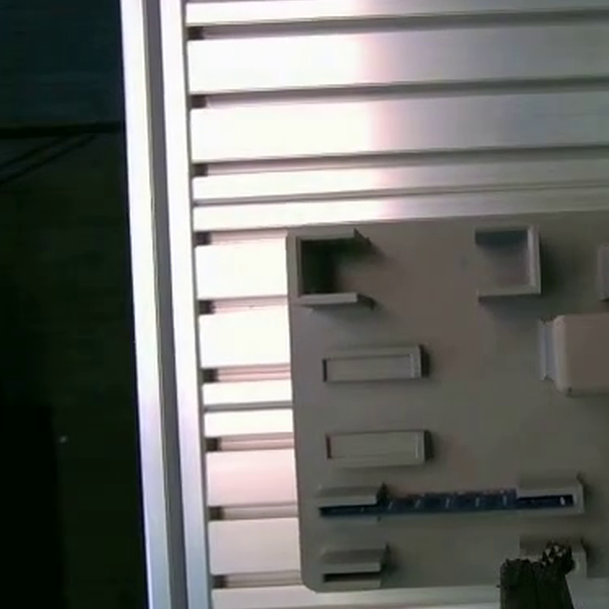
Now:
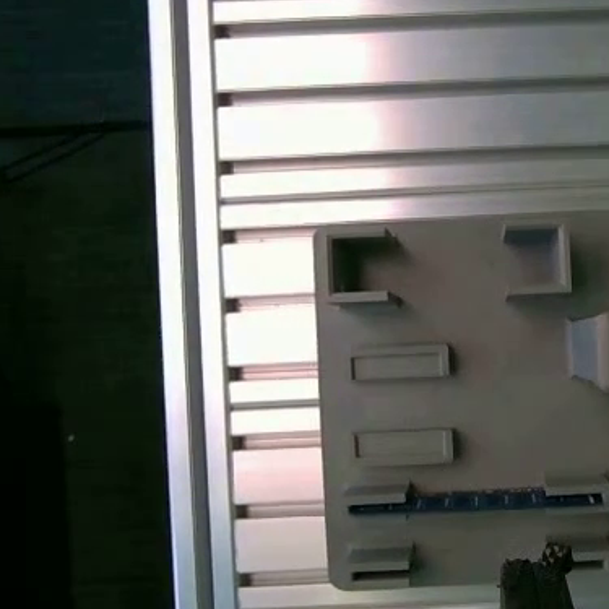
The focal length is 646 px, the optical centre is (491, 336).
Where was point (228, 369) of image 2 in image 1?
[202, 371]
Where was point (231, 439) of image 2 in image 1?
[205, 441]
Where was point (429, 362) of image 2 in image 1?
[401, 364]
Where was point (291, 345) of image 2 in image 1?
[266, 346]
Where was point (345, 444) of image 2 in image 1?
[317, 445]
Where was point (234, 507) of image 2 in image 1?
[208, 509]
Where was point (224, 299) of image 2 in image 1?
[198, 301]
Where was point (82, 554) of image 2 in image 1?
[74, 555]
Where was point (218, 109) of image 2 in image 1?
[191, 111]
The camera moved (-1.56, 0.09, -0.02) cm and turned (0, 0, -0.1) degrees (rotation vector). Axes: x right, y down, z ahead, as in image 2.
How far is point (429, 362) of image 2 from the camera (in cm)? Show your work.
In image 1: (401, 364)
Lens distortion: small
Corrected for the turn = (401, 364) rotated by (0, 0, 0.1) degrees = (401, 364)
Disparity in x = 401 - 429 = -28 px
Pixels from centre = 401 - 491 = -90 px
Depth = (focal length × move right - pixels from centre × move ahead) / disparity = (646 × (-1.56) - (-90) × (-0.02)) / (-28) = (-1007.76 - 1.8) / (-28) = -1009.56 / (-28) = 36.1 cm
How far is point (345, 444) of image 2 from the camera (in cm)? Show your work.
In image 1: (317, 445)
Lens distortion: small
Corrected for the turn = (317, 445) rotated by (0, 0, 0.1) degrees = (317, 445)
Disparity in x = 317 - 345 = -28 px
Pixels from centre = 317 - 491 = -174 px
Depth = (focal length × move right - pixels from centre × move ahead) / disparity = (646 × (-1.56) - (-174) × (-0.02)) / (-28) = (-1007.76 - 3.48) / (-28) = -1011.24 / (-28) = 36.1 cm
